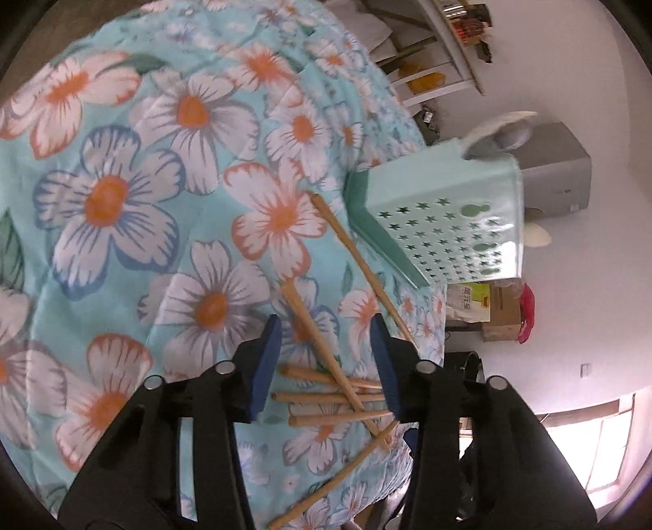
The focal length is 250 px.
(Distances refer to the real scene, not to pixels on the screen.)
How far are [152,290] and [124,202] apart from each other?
37 mm

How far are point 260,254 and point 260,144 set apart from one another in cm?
5.8

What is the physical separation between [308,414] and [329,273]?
0.093m

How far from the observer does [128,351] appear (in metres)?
0.069

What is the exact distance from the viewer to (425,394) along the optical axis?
67 mm

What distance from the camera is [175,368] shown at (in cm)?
8.3

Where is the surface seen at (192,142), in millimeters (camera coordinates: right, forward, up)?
(-60, 91, 52)

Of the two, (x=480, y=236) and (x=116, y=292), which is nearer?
(x=116, y=292)

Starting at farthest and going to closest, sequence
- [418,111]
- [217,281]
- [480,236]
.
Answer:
1. [418,111]
2. [480,236]
3. [217,281]

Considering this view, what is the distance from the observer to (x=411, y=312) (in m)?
0.281

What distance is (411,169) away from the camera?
0.589ft

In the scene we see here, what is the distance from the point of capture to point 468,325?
164.5 centimetres

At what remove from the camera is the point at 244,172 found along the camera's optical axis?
11.4 centimetres

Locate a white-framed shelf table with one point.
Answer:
[444,53]

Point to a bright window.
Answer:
(587, 440)

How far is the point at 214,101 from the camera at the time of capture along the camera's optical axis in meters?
0.095

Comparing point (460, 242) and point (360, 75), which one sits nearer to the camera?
point (460, 242)

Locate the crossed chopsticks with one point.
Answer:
(329,360)

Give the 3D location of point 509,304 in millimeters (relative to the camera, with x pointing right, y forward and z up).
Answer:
(1220, 1339, -302)

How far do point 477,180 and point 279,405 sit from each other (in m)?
0.185

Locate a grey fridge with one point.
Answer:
(558, 179)
